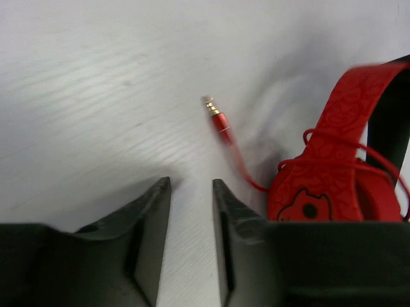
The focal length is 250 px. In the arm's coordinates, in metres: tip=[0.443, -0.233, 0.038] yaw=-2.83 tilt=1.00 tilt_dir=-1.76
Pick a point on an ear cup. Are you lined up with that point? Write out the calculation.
Ear cup: pixel (314, 200)
Where the gripper would land if lowered straight down: (178, 180)
Error right in the picture ≈ 0.068 m
Error up in the picture ≈ -0.011 m
Picture right, in the arm's axes = (cos(yaw), sin(yaw)) = (cos(-2.83), sin(-2.83)) = (-0.952, -0.307)
Picture up, in the arm's axes = (-sin(yaw), cos(yaw)) = (0.307, -0.952)
Move = error right × picture right + error up × picture up = 0.068 × (-0.952, -0.307) + (-0.011) × (0.307, -0.952) = (-0.068, -0.010) m
Target = tip + move = (0.443, -0.233) + (-0.068, -0.010) = (0.375, -0.243) m
Length of the move = √((-0.068)² + (-0.010)²) = 0.069 m
Lined up (within 0.02 m)? 0.069 ≥ 0.02, so no
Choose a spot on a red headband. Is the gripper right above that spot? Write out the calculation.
Red headband: pixel (357, 103)
Where the gripper would land if lowered straight down: (178, 180)
Error right in the picture ≈ 0.091 m
Error up in the picture ≈ 0.050 m
Picture right, in the arm's axes = (cos(yaw), sin(yaw)) = (cos(-2.83), sin(-2.83)) = (-0.952, -0.307)
Picture up, in the arm's axes = (-sin(yaw), cos(yaw)) = (0.307, -0.952)
Move = error right × picture right + error up × picture up = 0.091 × (-0.952, -0.307) + 0.050 × (0.307, -0.952) = (-0.071, -0.076) m
Target = tip + move = (0.443, -0.233) + (-0.071, -0.076) = (0.372, -0.309) m
Length of the move = √((-0.071)² + (-0.076)²) = 0.104 m
Lined up (within 0.02 m)? 0.104 ≥ 0.02, so no
